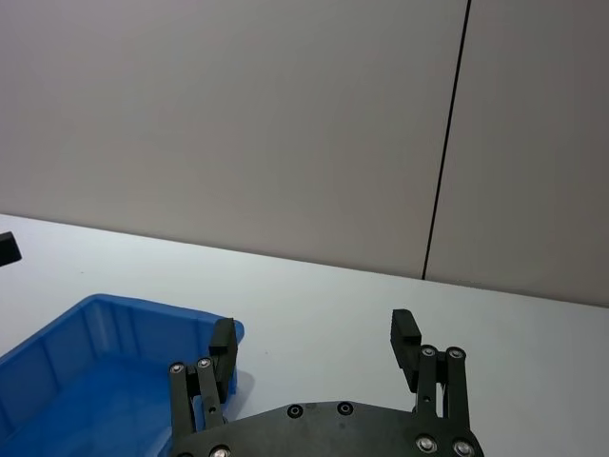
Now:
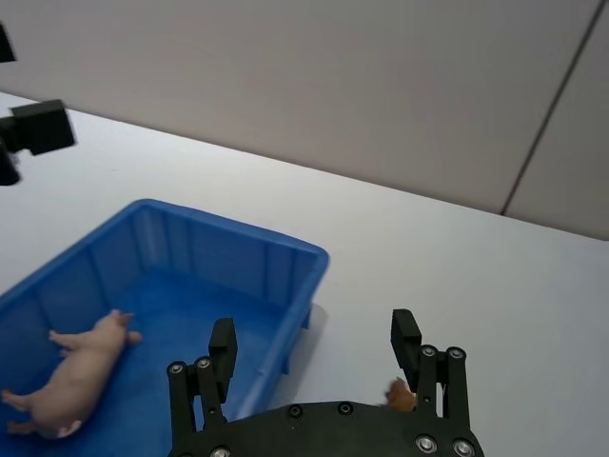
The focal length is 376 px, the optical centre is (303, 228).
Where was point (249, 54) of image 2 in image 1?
[193, 167]
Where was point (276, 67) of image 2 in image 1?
[216, 175]
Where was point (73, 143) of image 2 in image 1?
[21, 258]
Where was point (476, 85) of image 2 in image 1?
[373, 176]
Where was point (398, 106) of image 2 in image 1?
[317, 197]
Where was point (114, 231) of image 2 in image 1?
[67, 324]
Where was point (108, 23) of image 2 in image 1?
[77, 151]
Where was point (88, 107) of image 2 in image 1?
[60, 219]
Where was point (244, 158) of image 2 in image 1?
[195, 251]
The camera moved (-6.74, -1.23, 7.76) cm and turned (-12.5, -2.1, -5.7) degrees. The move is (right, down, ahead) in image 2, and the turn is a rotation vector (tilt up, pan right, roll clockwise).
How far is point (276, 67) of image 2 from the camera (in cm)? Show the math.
Match in image 1: (216, 175)
Lens distortion: small
With the camera's turn undone = (216, 175) rotated by (12.5, 2.1, 5.7) degrees = (236, 80)
Disparity in x = 236 − 276 = -40 px
Pixels from centre = 236 − 303 = -67 px
Depth = (focal length × move right − pixels from centre × move ahead) ÷ disparity = (376 × (-6.74) − (-67) × 7.76) ÷ (-40) = (-2534.24 − (-519.92)) ÷ (-40) = -2014.32 ÷ (-40) = 50.4 cm
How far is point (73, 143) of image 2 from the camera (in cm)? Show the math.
Match in image 1: (21, 258)
Lens distortion: small
With the camera's turn undone = (21, 258) rotated by (12.5, 2.1, 5.7) degrees = (41, 149)
Disparity in x = 41 − 73 = -32 px
Pixels from centre = 41 − 303 = -262 px
Depth = (focal length × move right − pixels from centre × move ahead) ÷ disparity = (376 × (-6.74) − (-262) × 7.76) ÷ (-32) = (-2534.24 − (-2033.12)) ÷ (-32) = -501.12 ÷ (-32) = 15.7 cm
